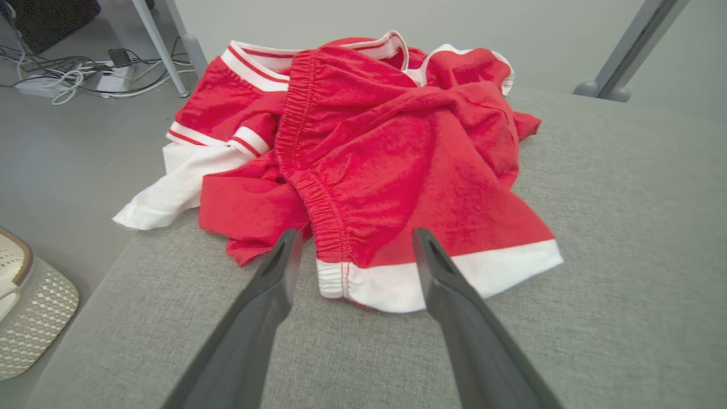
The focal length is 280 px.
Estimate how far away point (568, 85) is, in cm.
60.1
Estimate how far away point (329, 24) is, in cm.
62.6
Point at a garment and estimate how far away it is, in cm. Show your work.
Location: (395, 154)
Edges: (203, 182), (515, 177)
Span in the image = √((515 - 203)² + (182 - 177)²) = 312 px
Physical span ≈ 21.8 cm
Depth = focal length · physical span / span in the image = 280 · 21.8 / 312 = 19.6 cm
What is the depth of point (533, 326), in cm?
15.6
